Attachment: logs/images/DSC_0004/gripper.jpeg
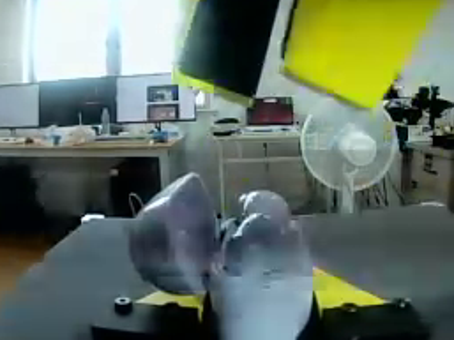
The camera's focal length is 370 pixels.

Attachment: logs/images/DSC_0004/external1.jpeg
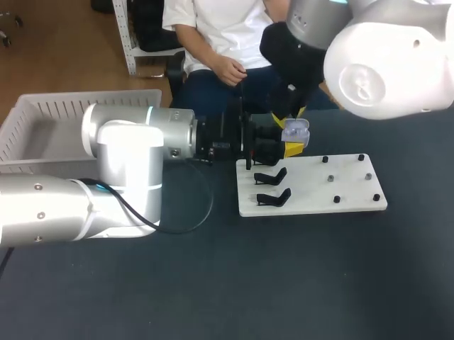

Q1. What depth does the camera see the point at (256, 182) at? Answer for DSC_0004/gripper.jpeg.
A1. Depth: 8.0 feet.

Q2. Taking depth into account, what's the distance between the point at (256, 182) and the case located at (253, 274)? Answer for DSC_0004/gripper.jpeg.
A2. Roughly 7.8 feet in a straight line.

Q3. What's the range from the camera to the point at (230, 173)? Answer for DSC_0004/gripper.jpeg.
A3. It's roughly 8.1 feet from the lens.

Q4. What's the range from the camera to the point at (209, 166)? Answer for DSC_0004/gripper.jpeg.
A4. Close to 8.5 feet.

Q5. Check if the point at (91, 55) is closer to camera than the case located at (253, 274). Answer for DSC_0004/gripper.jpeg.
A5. no

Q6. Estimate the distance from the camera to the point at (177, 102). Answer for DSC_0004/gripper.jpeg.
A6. 8.1 feet, roughly.

